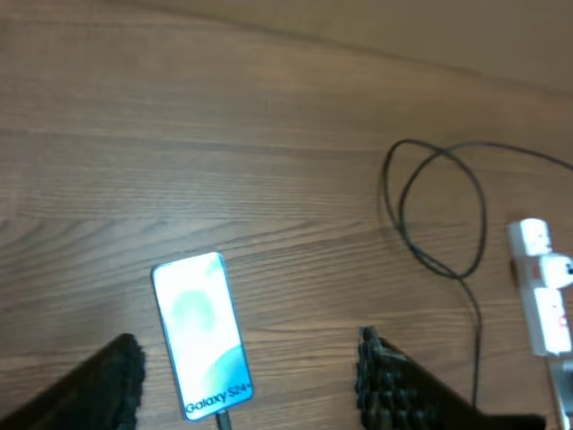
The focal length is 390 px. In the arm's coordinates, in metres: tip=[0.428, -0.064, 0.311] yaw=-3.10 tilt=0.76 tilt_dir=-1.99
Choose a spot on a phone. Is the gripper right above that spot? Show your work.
Phone: at (214, 384)
Spot straight below the gripper: (126, 310)
Error right in the image ≈ 0.090 m
Error up in the image ≈ -0.074 m
Image right, in the arm's axes = (cos(yaw), sin(yaw)) = (cos(-3.10), sin(-3.10)) = (-0.999, -0.042)
Image up, in the arm's axes = (-sin(yaw), cos(yaw)) = (0.042, -0.999)
Move = error right * image right + error up * image up = 0.090 * (-0.999, -0.042) + (-0.074) * (0.042, -0.999) = (-0.093, 0.070) m
New position = tip + move = (0.428, -0.064) + (-0.093, 0.070) = (0.335, 0.006) m
Length of the move = sqrt((-0.093)^2 + 0.070^2) = 0.116 m
Lined up (within 0.02 m)? 0.116 >= 0.02, so no
